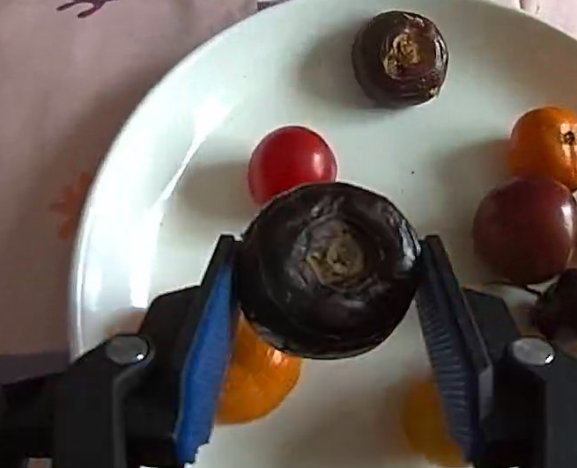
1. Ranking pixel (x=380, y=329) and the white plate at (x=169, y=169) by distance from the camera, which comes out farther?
the white plate at (x=169, y=169)
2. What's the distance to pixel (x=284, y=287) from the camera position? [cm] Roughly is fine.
11 cm
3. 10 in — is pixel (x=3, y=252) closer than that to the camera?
yes
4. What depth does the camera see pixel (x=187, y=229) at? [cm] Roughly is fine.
19 cm
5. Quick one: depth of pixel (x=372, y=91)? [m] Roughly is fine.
0.21 m
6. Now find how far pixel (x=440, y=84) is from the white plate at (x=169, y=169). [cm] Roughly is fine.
11 cm
